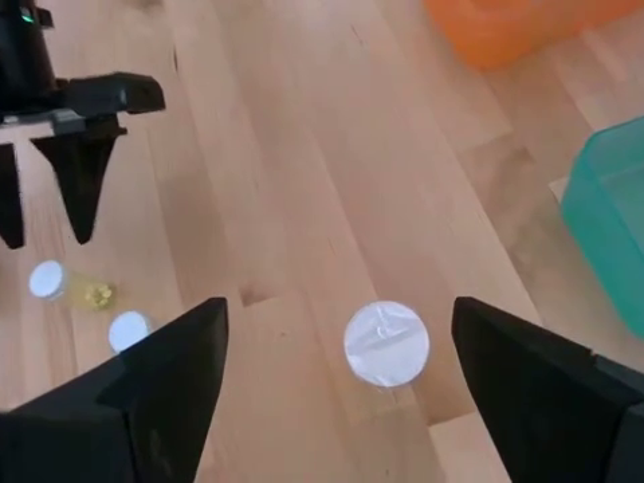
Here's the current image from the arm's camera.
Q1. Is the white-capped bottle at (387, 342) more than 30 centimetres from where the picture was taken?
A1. No

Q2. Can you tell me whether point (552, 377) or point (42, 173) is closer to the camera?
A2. Point (552, 377)

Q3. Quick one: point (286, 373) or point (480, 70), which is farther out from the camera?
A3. Point (480, 70)

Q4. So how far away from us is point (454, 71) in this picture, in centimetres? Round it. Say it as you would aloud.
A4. Thirty-six centimetres

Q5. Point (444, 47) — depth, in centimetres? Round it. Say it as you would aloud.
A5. Thirty-seven centimetres

